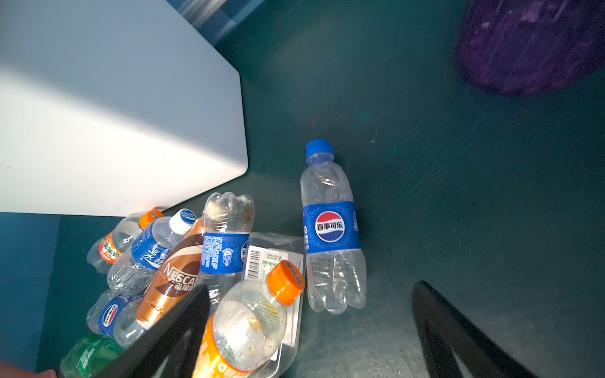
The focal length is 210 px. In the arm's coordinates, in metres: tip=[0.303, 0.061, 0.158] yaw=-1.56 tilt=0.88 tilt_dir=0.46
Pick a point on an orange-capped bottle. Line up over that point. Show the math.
Orange-capped bottle: at (249, 324)
Spot straight below the gripper: (359, 272)
Offset right in the picture ≈ -0.077 m
Offset up in the picture ≈ -0.033 m
Picture right, in the arm's axes = (cos(yaw), sin(yaw)) = (cos(-1.56), sin(-1.56)) = (0.011, -1.000)
Picture up, in the arm's axes = (-sin(yaw), cos(yaw)) = (1.000, 0.011)
Move = offset right × picture right + offset up × picture up = -0.077 × (0.011, -1.000) + (-0.033) × (1.000, 0.011) = (-0.034, 0.077) m
Goal = tip + move = (0.303, 0.061) + (-0.034, 0.077) = (0.269, 0.138) m
Length of the move = √((-0.034)² + 0.077²) = 0.084 m
Lined up before the move (within 0.02 m)? 0.084 ≥ 0.02, so no
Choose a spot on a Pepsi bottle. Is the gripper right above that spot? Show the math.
Pepsi bottle: at (330, 229)
Spot straight below the gripper: (359, 272)
Offset right in the picture ≈ -0.020 m
Offset up in the picture ≈ 0.034 m
Picture right, in the arm's axes = (cos(yaw), sin(yaw)) = (cos(-1.56), sin(-1.56)) = (0.011, -1.000)
Picture up, in the arm's axes = (-sin(yaw), cos(yaw)) = (1.000, 0.011)
Move = offset right × picture right + offset up × picture up = -0.020 × (0.011, -1.000) + 0.034 × (1.000, 0.011) = (0.034, 0.020) m
Goal = tip + move = (0.303, 0.061) + (0.034, 0.020) = (0.337, 0.081) m
Length of the move = √(0.034² + 0.020²) = 0.039 m
Lined up (within 0.02 m)? 0.039 ≥ 0.02, so no
